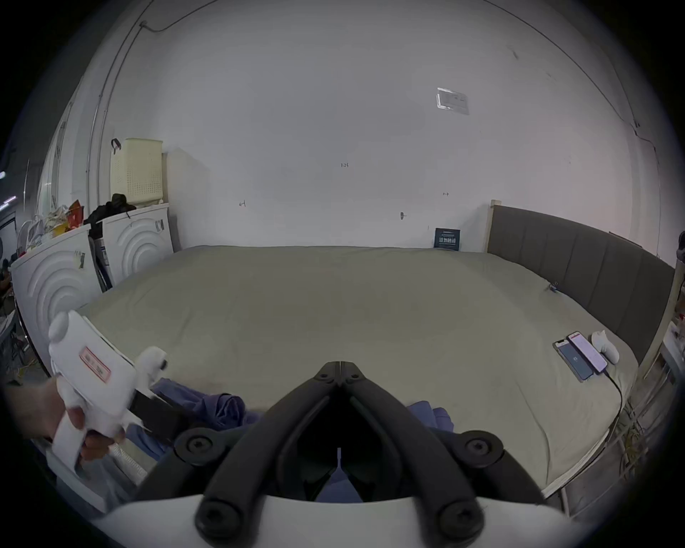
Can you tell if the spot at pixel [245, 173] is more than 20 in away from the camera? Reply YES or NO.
YES.

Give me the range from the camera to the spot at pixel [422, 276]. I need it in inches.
That's 27.4 in.

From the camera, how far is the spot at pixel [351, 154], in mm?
Roughly 996 mm.

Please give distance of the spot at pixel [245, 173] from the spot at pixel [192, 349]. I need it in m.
I'd say 1.086 m.

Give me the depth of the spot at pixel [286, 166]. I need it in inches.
About 40.5 in.

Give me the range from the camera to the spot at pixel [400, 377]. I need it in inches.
Around 12.0 in.

